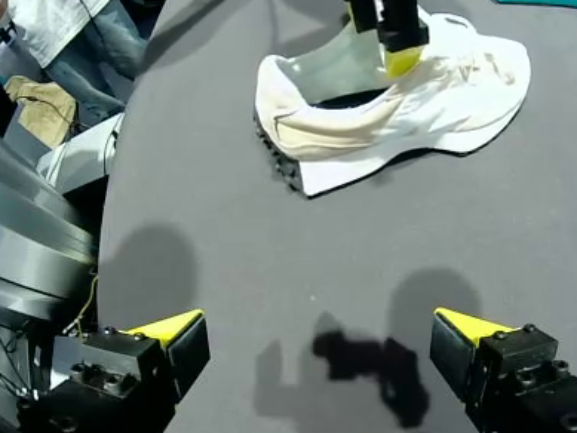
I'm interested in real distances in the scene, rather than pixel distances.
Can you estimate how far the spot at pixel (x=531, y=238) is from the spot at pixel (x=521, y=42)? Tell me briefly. Roughly 28.7 centimeters.
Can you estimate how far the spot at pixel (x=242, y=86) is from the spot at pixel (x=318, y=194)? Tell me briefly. Roughly 18.8 centimeters.
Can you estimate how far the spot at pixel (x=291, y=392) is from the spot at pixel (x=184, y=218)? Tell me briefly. Roughly 20.0 centimeters.
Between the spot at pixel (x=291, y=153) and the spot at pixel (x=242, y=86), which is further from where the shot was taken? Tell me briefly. My answer is the spot at pixel (x=242, y=86).
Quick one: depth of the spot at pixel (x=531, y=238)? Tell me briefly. Approximately 21.6 centimeters.
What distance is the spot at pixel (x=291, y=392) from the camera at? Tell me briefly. 23.0 centimeters, roughly.
